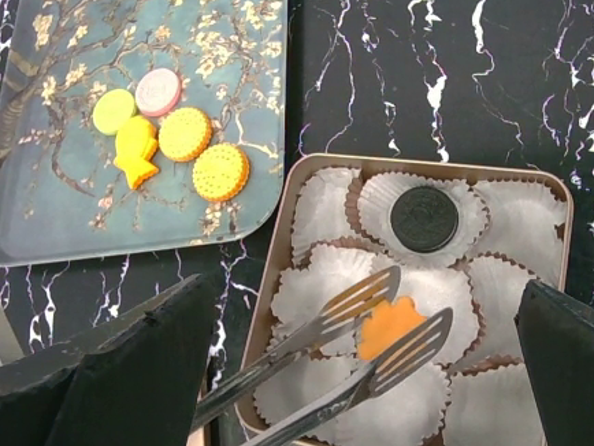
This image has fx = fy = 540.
How far does the arm still need to advance before the fingertips are even with the orange flower cookie at pixel (219, 175) in inches? Roughly is fine. Answer in a sentence.
I'd say 9 inches.
Which way is the pink cookie at pixel (159, 90) from the fingertips, left or right, and how far in inches? Roughly is fine. Tell me briefly.
7 inches to the left, more or less.
Where does the orange flower cookie at pixel (219, 175) sit laterally compared with the fingertips in inches? Roughly is fine. Tell me briefly.
5 inches to the left or so.
